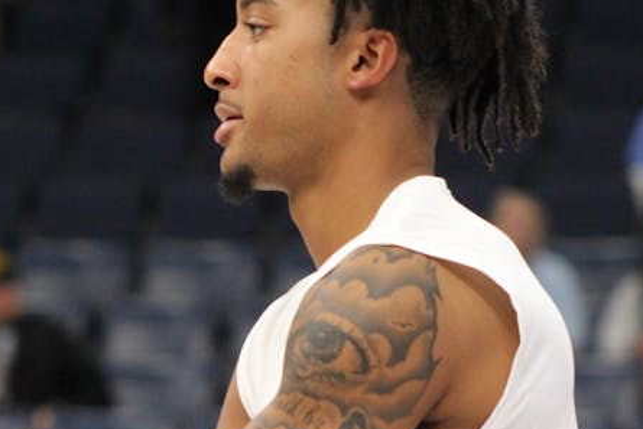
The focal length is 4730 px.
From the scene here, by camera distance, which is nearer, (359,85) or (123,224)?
(359,85)

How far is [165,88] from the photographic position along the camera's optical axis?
67.3 feet

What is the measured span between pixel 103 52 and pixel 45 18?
1.32ft

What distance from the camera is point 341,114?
4.93 m

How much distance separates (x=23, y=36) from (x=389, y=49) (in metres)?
16.8

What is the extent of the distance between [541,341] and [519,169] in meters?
14.3

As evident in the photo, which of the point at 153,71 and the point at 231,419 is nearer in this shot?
the point at 231,419

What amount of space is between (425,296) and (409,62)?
0.42 meters

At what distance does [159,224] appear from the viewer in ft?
62.2

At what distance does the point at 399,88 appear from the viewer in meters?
4.96

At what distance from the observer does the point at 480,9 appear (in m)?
4.89

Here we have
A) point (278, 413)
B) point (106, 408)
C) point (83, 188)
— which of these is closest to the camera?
point (278, 413)

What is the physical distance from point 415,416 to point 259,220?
14.4 metres

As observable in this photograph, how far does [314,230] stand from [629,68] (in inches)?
589

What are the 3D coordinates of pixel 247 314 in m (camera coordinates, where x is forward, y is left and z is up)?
(17.04, 0.27, -0.36)

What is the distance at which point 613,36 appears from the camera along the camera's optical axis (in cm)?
2077

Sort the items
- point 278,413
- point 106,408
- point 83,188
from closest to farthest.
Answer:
point 278,413 < point 106,408 < point 83,188

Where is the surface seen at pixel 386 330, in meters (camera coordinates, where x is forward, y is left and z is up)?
(4.54, -0.06, -0.11)

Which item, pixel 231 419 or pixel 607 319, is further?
pixel 607 319

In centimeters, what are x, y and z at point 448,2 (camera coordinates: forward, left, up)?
(489, -13, 22)

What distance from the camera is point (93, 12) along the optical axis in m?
21.8

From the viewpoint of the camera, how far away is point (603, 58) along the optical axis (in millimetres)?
19999

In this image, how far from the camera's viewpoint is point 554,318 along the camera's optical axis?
4.76 meters
